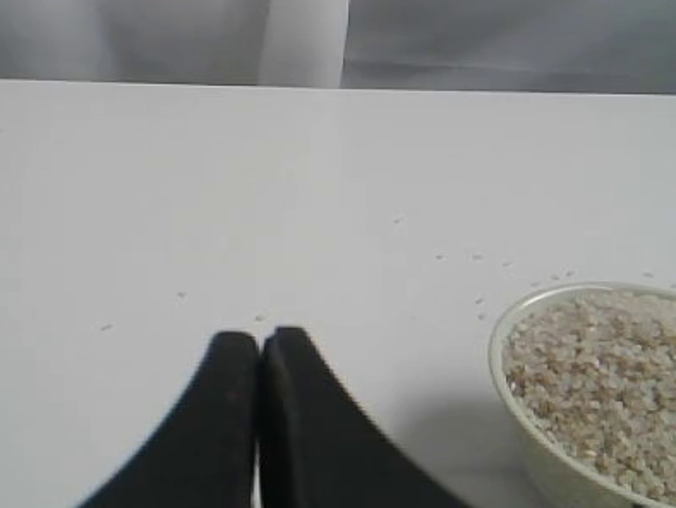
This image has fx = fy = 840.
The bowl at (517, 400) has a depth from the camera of 32.3 centimetres.
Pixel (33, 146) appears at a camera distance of 54.4 centimetres.
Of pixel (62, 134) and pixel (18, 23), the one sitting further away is pixel (18, 23).
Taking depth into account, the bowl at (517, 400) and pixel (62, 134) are 37.2 centimetres apart.
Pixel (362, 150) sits 57.1 centimetres from the camera.
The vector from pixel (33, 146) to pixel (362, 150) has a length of 22.1 centimetres.
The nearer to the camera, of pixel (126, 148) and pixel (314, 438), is pixel (314, 438).
